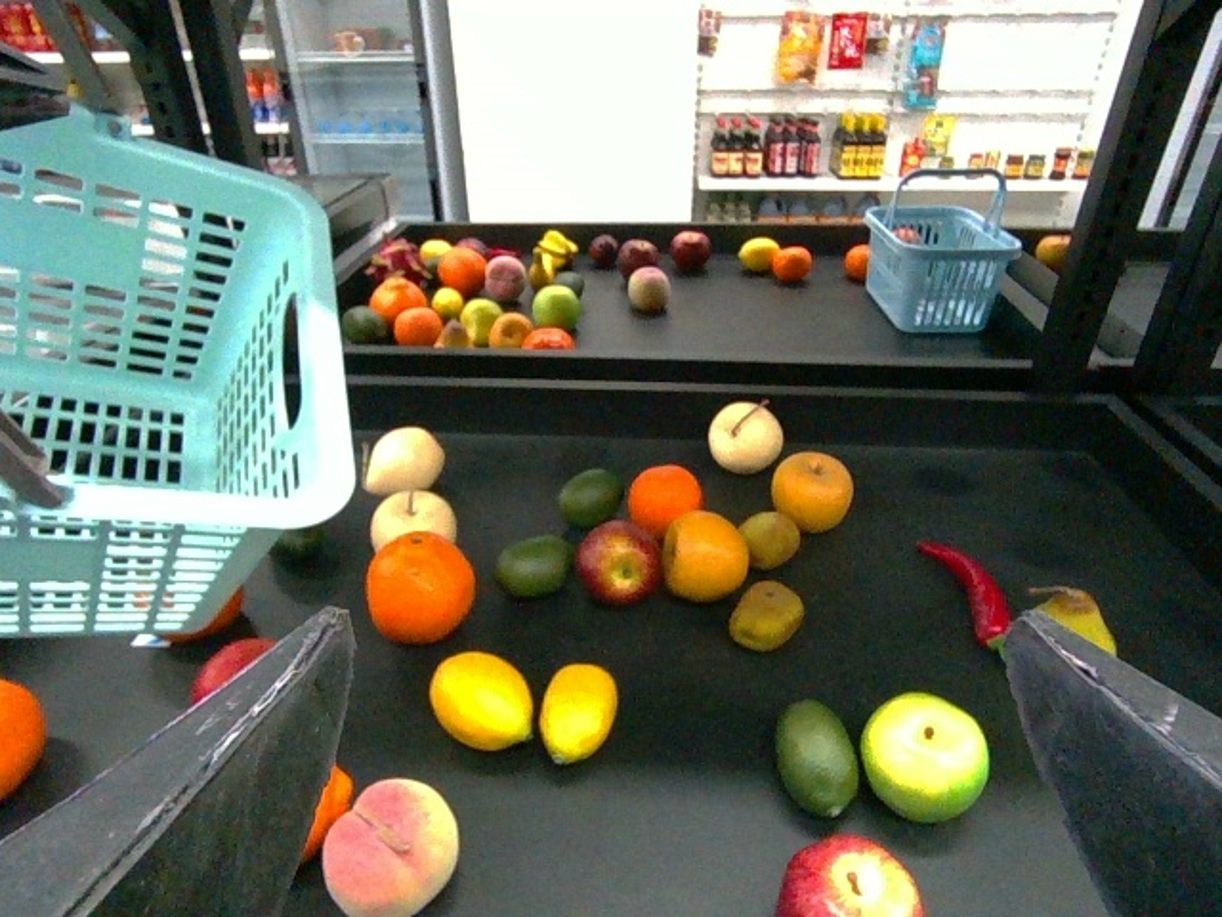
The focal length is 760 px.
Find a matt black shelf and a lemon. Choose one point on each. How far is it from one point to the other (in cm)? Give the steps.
Matt black shelf: pixel (669, 824), depth: about 54.4 cm
Lemon: pixel (577, 713), depth: about 57.7 cm
Difference across the image: about 9.7 cm
Depth difference = 57.7 - 54.4 = 3.3 cm
Straight-line distance = sqrt(difference across the image^2 + depth difference^2) = sqrt(9.7^2 + 3.3^2) = 10.2 cm
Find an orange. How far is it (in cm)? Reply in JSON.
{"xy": [422, 587], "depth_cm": 65.9}
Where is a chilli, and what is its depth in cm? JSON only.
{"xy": [986, 598], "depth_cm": 71.9}
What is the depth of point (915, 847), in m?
0.525
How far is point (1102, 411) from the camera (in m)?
0.960
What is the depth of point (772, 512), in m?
0.803
